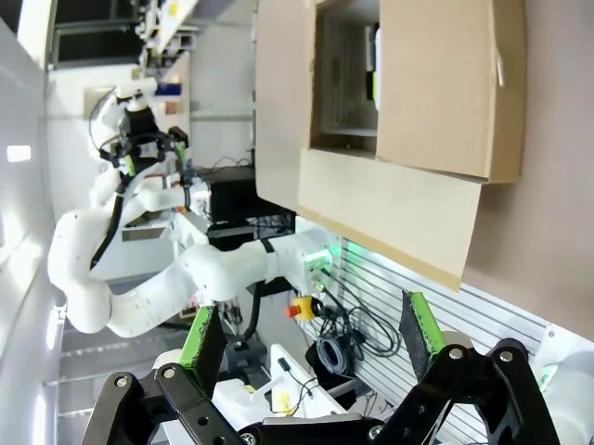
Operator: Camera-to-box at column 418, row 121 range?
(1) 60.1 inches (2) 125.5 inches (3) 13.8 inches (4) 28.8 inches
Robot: 3
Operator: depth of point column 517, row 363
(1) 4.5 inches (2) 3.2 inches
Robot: 2
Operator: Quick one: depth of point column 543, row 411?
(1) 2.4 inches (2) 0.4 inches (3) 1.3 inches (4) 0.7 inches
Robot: 1
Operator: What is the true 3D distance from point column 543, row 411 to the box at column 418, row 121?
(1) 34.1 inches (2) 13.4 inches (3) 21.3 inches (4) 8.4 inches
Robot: 2
